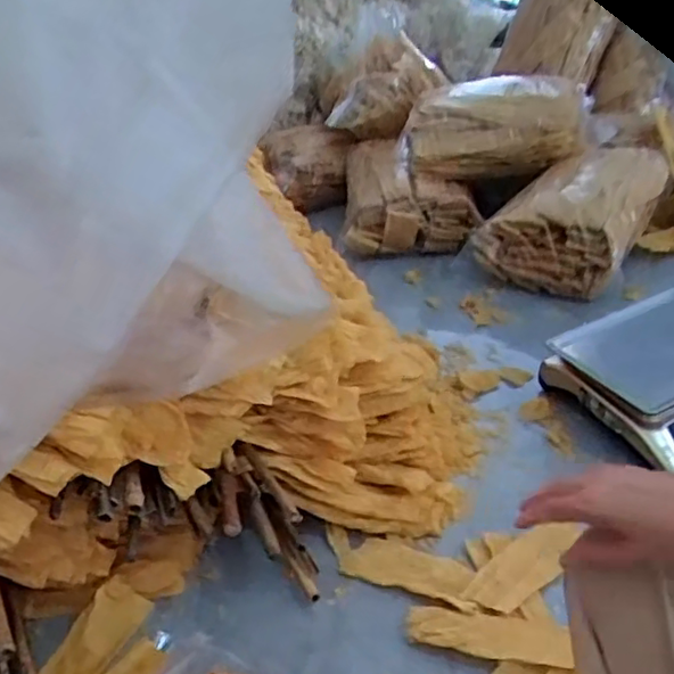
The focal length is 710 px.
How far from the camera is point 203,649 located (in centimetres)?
85.2

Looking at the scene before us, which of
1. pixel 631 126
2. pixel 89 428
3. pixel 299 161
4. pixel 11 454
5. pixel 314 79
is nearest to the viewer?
pixel 11 454

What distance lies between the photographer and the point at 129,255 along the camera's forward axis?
67.7 centimetres

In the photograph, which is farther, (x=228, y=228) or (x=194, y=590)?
(x=194, y=590)

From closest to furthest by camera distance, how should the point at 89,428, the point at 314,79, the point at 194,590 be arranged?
1. the point at 89,428
2. the point at 194,590
3. the point at 314,79

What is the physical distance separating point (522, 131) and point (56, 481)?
4.133 ft

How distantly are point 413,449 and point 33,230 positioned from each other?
66.0cm

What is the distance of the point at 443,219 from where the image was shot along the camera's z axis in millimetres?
1661

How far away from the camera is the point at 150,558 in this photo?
1.04 metres

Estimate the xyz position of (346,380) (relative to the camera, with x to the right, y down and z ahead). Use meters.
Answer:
(0.014, 0.065, 1.055)

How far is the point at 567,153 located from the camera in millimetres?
1559

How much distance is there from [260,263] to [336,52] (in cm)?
167.6

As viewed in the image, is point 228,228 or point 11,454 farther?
point 228,228

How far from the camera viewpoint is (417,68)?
6.155 ft

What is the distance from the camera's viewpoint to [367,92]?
5.888 feet

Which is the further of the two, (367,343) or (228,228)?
(367,343)

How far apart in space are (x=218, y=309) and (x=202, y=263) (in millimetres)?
59

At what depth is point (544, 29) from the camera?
1787 mm

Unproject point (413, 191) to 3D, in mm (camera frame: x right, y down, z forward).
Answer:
(181, -341, 1678)

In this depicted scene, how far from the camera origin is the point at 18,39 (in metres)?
0.62

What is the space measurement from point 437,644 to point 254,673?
0.767 feet

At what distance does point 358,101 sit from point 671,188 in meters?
0.77

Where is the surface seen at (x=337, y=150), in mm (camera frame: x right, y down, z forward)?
(2, -499, 1914)
